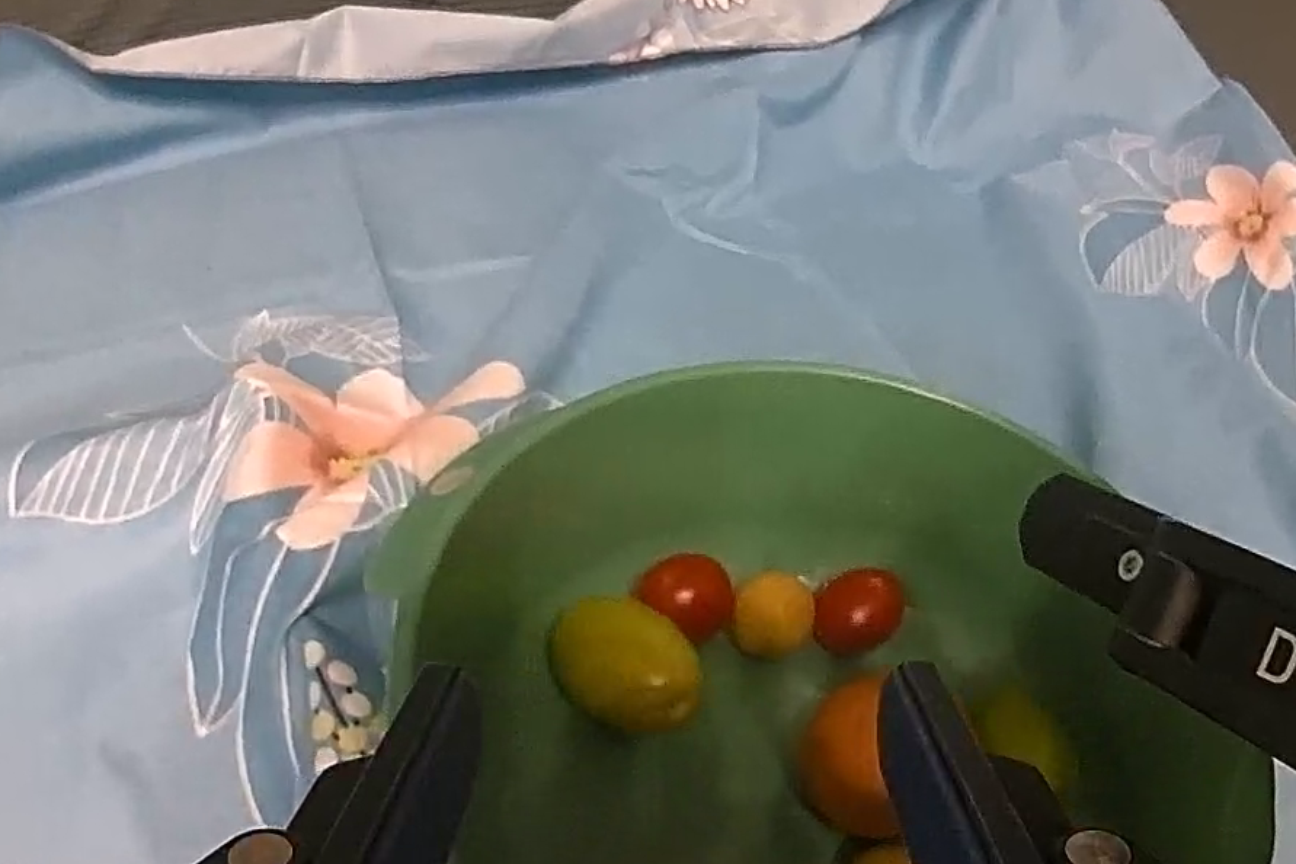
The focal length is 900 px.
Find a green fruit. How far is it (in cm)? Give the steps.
Position in the image: (624, 662)
Opposite edges: (555, 625), (697, 704)
Span in pixels = sqrt((697 - 555)^2 + (704 - 625)^2) = 162 px
Real span ≈ 4.4 cm
Depth = focal length * real span / span in pixels = 900 * 4.4 / 162 = 24.4 cm
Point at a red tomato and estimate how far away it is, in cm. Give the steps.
Position in the image: (690, 591)
Opposite edges: (656, 563), (728, 620)
Span in pixels = sqrt((728 - 656)^2 + (620 - 563)^2) = 92 px
Real span ≈ 2.7 cm
Depth = focal length * real span / span in pixels = 900 * 2.7 / 92 = 26.4 cm
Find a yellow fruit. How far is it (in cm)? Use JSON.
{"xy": [770, 604], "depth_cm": 26.4}
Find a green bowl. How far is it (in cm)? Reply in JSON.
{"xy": [754, 466], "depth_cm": 26.7}
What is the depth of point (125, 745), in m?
0.211
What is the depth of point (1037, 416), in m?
0.393
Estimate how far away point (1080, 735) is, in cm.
24.4
